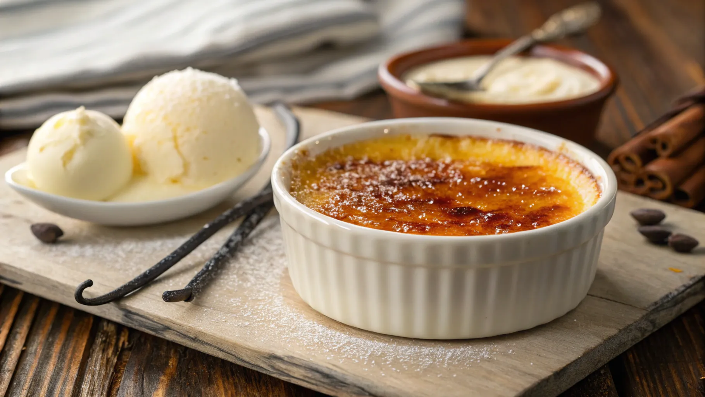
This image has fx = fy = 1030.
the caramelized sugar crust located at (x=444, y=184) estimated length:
9.6 cm
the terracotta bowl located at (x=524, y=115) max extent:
9.1 cm
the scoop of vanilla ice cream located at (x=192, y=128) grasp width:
4.7 cm
